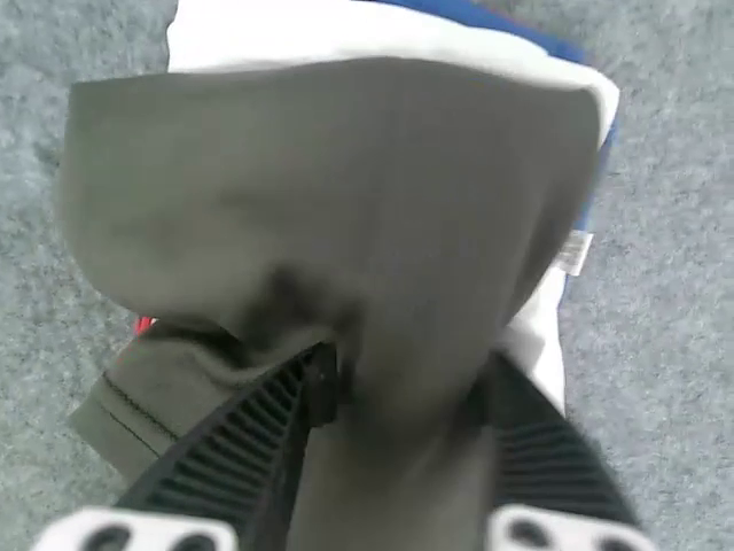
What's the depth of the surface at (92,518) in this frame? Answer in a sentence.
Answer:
Relative to the camera, the surface at (92,518) sits at a depth of 7.3 centimeters.
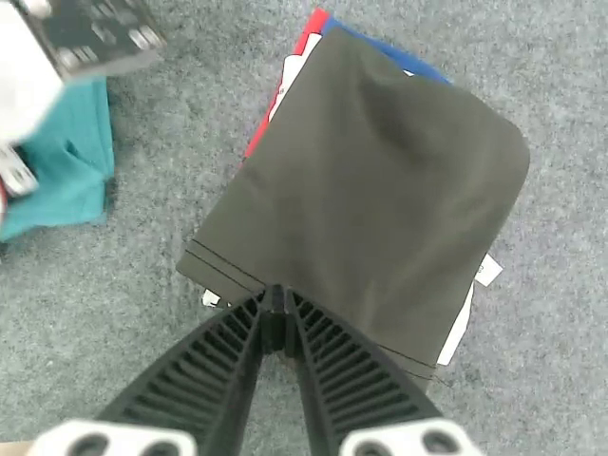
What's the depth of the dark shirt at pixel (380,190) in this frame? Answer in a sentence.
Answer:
Relative to the camera, the dark shirt at pixel (380,190) sits at a depth of 23.6 centimeters.
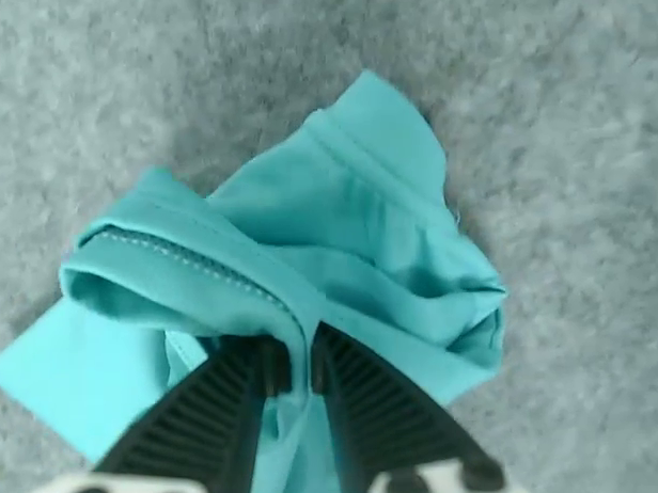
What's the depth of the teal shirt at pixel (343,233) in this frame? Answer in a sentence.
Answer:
Relative to the camera, the teal shirt at pixel (343,233) sits at a depth of 15.1 centimeters.
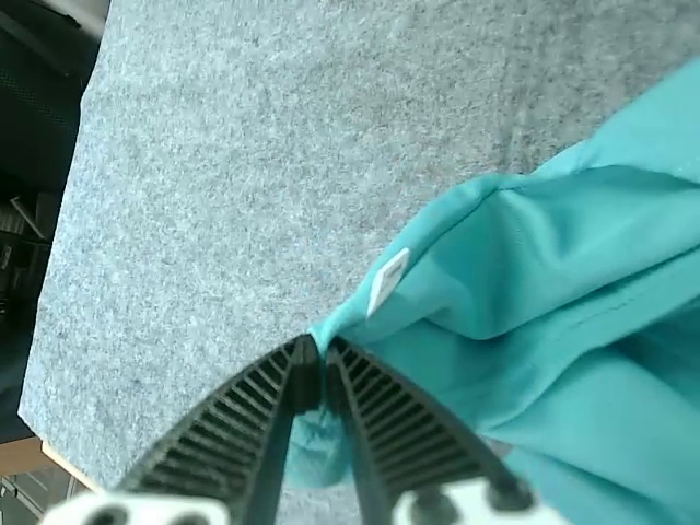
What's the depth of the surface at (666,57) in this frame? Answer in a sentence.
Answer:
Relative to the camera, the surface at (666,57) sits at a depth of 17.9 centimeters.
